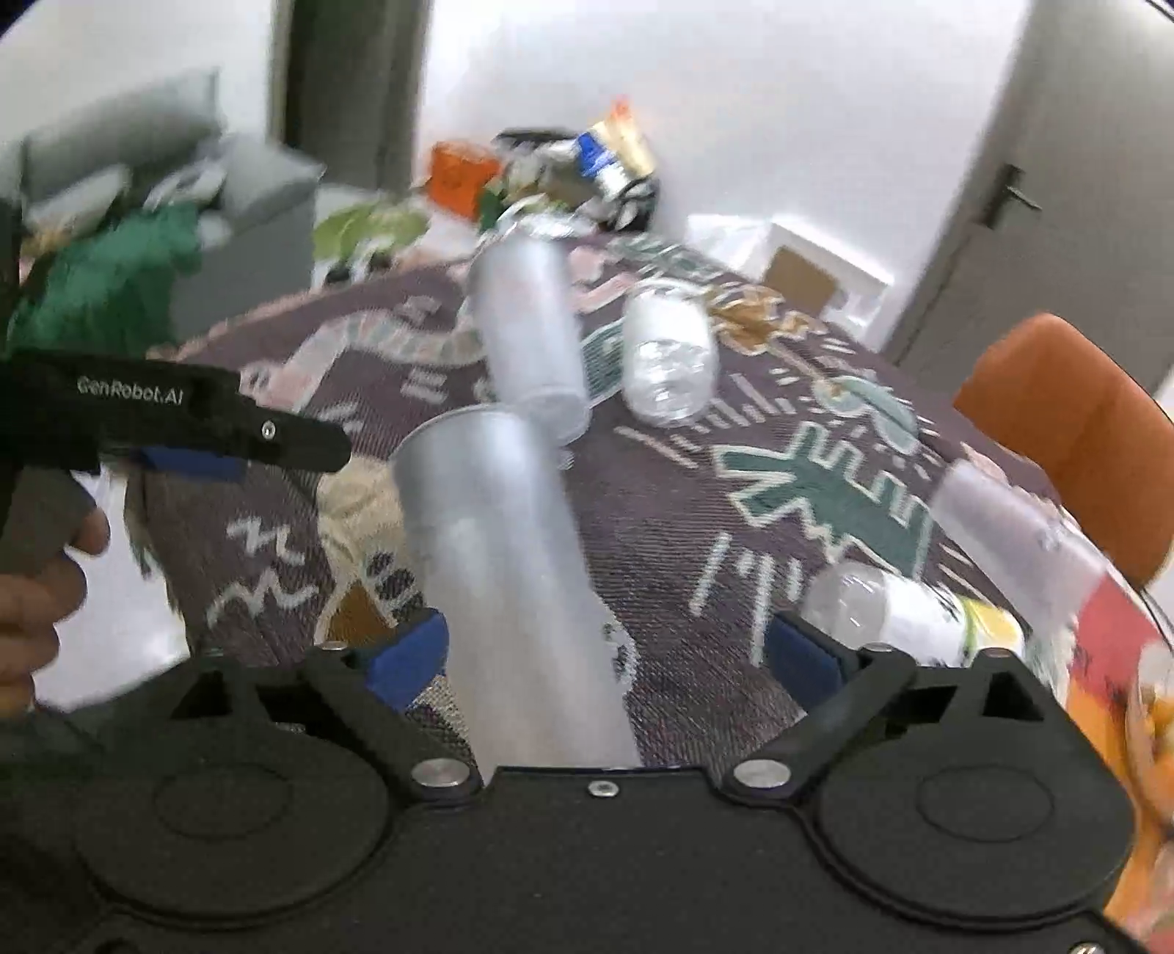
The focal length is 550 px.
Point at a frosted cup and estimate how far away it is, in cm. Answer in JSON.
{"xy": [519, 276], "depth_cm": 35.9}
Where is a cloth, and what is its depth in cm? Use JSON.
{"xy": [817, 455], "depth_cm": 40.2}
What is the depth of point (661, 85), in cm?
160.4
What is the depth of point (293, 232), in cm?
129.3
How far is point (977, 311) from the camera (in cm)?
133.3
